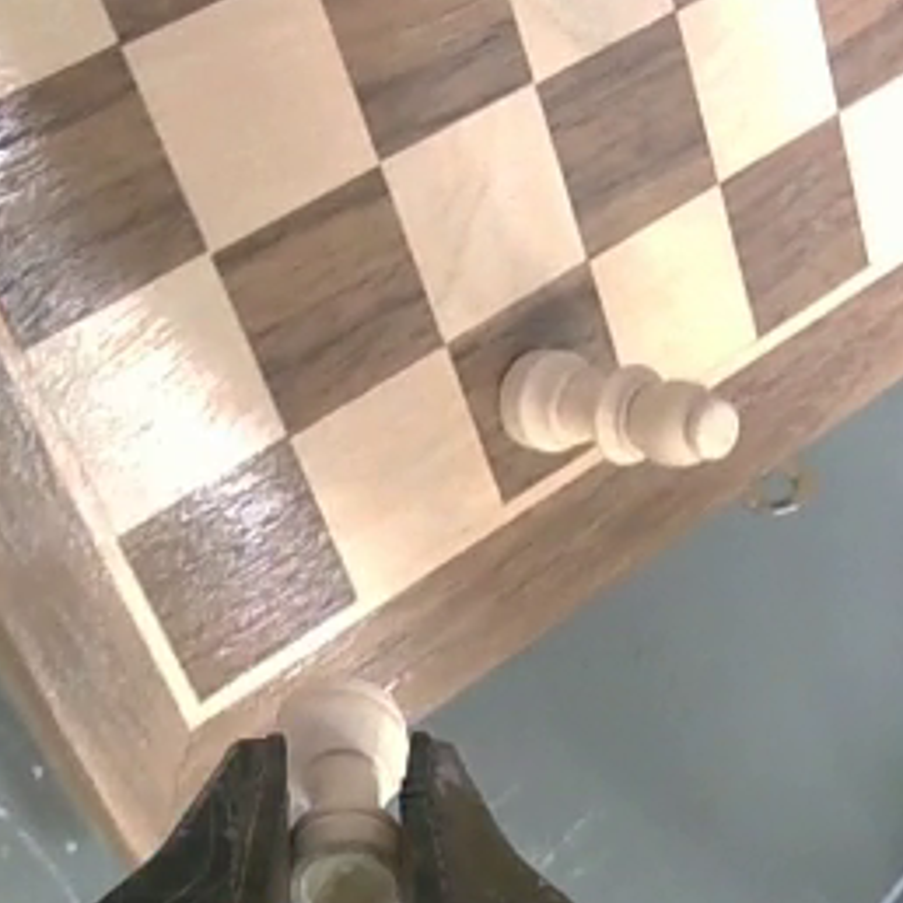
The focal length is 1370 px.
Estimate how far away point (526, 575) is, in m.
0.235
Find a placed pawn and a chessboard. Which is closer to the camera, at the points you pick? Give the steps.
Placed pawn: pixel (568, 404), depth ≈ 21.3 cm
Chessboard: pixel (169, 141), depth ≈ 18.6 cm
Comparison: 18.6 < 21.3
Closer: chessboard
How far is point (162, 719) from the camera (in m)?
0.207
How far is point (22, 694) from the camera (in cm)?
20.2
